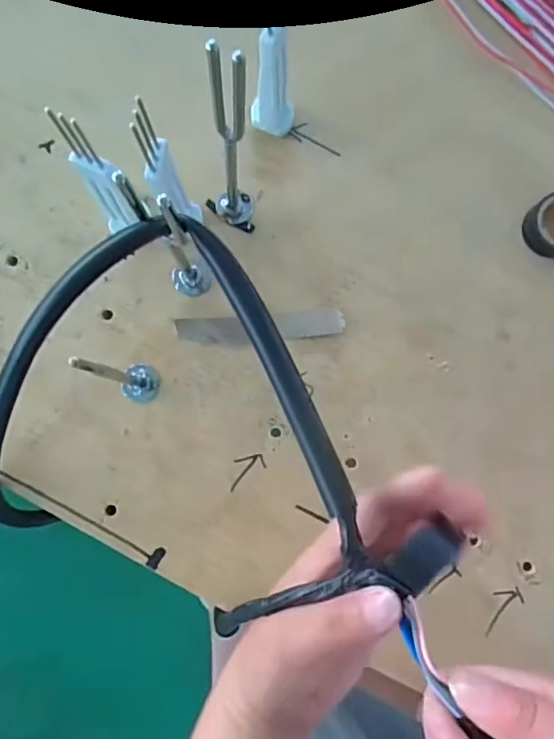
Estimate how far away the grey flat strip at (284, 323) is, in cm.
38.1
